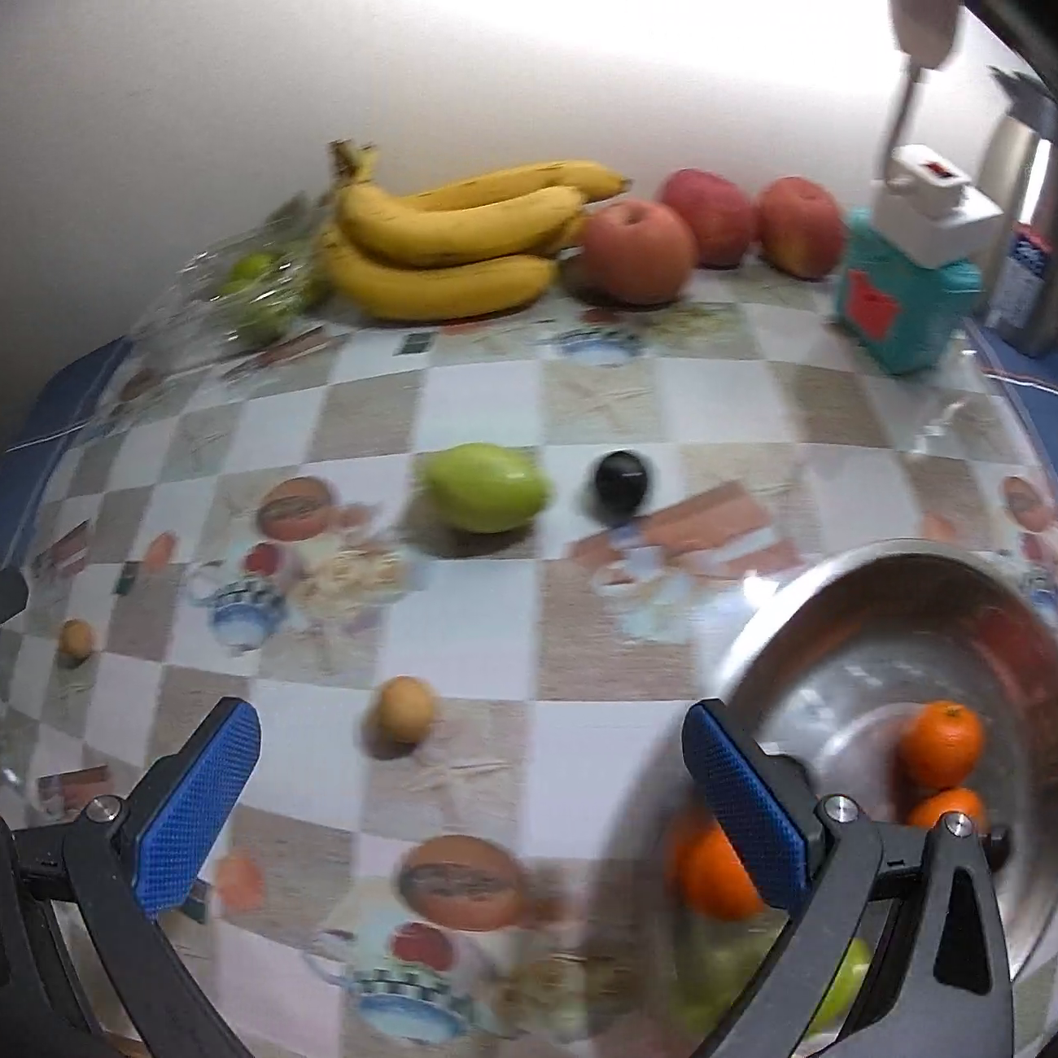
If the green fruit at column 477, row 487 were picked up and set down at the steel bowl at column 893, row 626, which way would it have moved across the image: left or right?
right
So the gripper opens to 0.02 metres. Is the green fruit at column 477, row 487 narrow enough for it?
no
